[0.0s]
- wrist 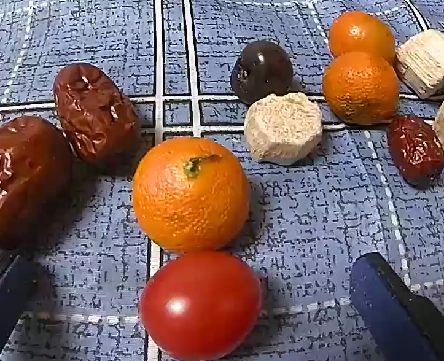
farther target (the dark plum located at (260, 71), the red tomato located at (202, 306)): dark plum
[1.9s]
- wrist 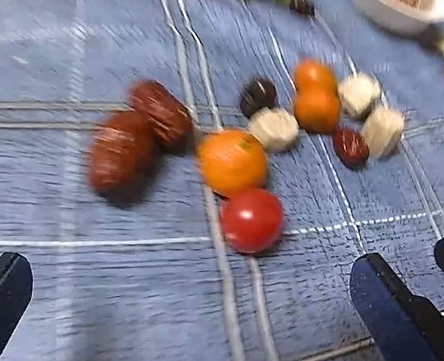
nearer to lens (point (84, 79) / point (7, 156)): point (7, 156)
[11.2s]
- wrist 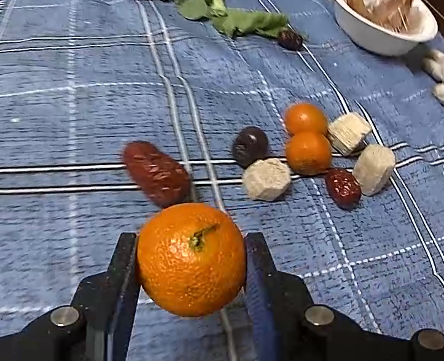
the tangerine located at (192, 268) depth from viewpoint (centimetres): 10
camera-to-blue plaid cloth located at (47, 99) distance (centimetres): 24
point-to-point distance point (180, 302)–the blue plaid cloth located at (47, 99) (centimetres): 20
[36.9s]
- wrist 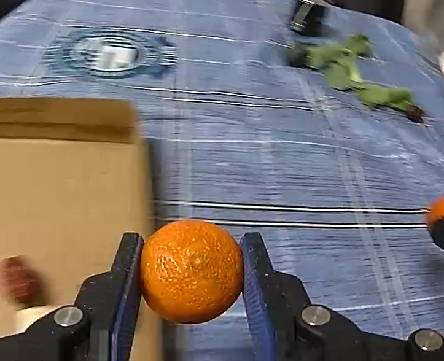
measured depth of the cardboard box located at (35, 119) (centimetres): 27
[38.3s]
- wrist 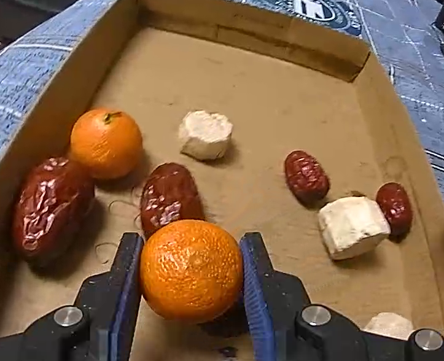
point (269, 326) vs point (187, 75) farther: point (187, 75)
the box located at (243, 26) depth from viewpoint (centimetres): 28
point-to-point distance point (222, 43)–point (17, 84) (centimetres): 16
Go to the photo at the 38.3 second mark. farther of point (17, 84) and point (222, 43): point (222, 43)
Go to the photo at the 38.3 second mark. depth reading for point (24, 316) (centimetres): 12
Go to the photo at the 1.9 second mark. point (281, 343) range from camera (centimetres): 16
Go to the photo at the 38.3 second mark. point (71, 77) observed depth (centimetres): 18
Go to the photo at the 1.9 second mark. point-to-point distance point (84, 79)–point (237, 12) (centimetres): 16
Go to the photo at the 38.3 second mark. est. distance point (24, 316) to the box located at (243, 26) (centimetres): 25
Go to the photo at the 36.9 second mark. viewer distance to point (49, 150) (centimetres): 28
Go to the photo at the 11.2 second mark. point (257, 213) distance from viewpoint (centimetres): 23
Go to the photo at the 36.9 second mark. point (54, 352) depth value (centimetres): 7
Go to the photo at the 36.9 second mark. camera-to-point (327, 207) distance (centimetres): 30
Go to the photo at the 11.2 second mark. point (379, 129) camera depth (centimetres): 30
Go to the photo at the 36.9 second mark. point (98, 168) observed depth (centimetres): 27
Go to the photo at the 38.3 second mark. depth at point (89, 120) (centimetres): 16
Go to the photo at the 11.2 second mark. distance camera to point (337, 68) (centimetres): 36
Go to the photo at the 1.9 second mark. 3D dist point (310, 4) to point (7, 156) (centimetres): 32
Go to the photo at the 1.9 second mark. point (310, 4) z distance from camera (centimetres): 35
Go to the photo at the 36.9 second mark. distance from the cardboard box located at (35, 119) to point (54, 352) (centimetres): 25
